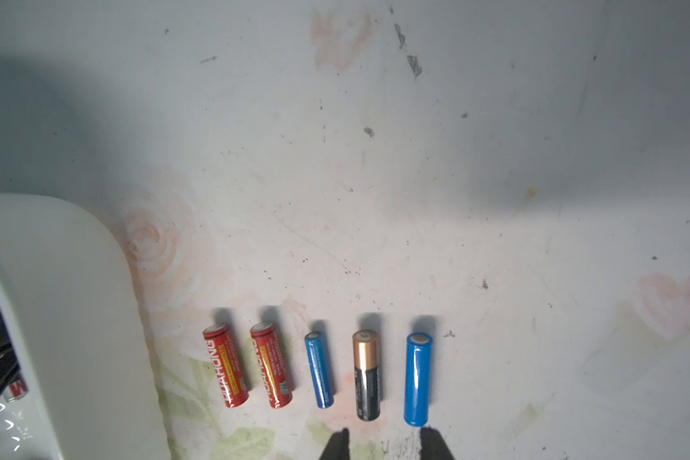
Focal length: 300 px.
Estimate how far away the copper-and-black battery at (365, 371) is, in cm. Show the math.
Actual span ≈ 5.1 cm
Edges: (365, 329), (367, 420)
Span in pixels = √((367 - 365)² + (420 - 329)²) = 91 px
Distance = focal length · actual span / span in pixels = 300 · 5.1 / 91 = 16.8 cm
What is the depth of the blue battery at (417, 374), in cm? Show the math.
Actual span ≈ 5.2 cm
Edges: (415, 426), (419, 332)
Span in pixels = √((419 - 415)² + (426 - 332)²) = 94 px
Distance = focal length · actual span / span in pixels = 300 · 5.2 / 94 = 16.6 cm
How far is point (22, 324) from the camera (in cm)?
13.0
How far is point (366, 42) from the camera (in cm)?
13.5
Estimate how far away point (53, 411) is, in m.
0.144
